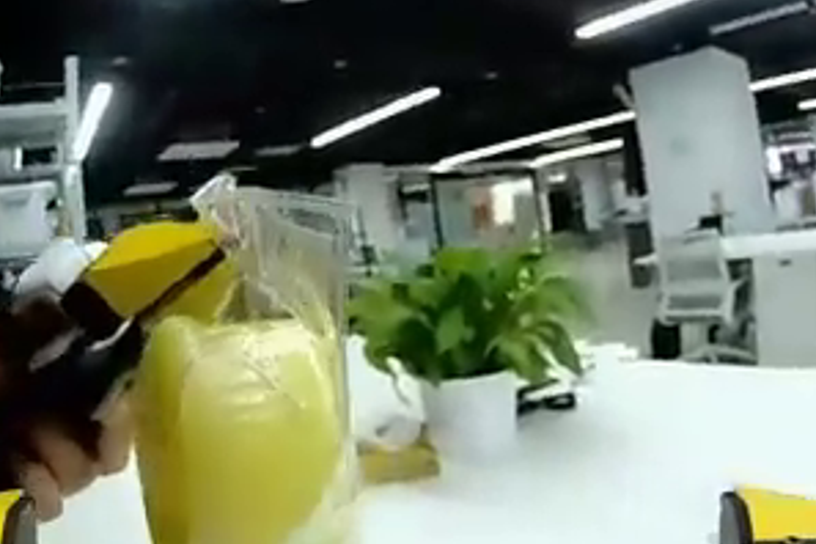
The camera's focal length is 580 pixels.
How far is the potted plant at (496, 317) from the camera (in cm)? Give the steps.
Physical size ≈ 25.5 cm
Edge pixels: (419, 379), (556, 269)
Size in pixels = √((556 − 419)² + (379 − 269)²) = 176 px
Depth = focal length × physical size / size in pixels = 580 × 25.5 / 176 = 84.0 cm
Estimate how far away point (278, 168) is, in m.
5.812
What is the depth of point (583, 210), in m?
5.434
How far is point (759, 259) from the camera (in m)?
2.589
